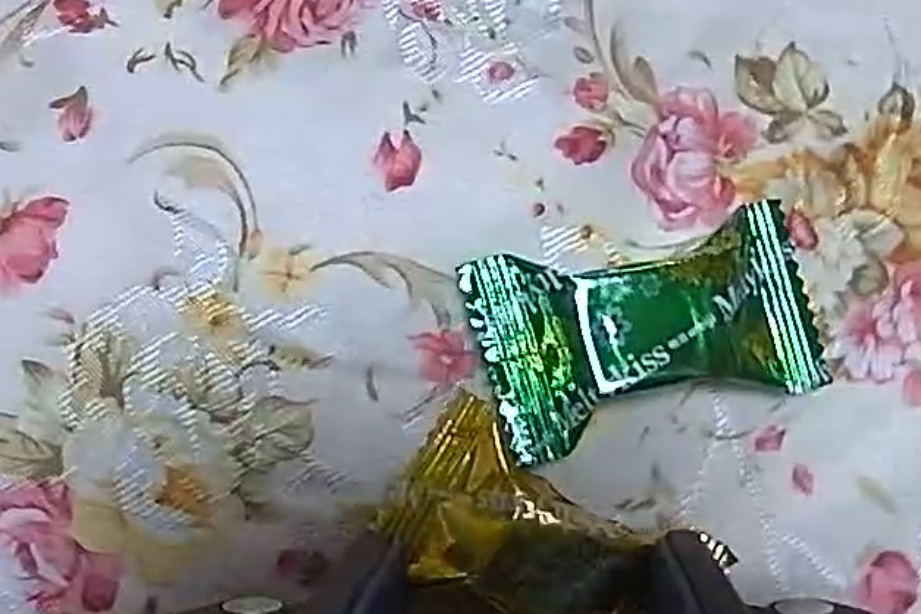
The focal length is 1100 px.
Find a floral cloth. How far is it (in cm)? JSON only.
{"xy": [105, 18], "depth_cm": 17.6}
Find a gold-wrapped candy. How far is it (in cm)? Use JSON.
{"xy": [481, 522], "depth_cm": 16.9}
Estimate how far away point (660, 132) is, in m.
0.190
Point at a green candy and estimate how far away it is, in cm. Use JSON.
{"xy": [563, 342], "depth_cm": 18.0}
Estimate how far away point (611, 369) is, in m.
0.180
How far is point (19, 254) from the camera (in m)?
0.168
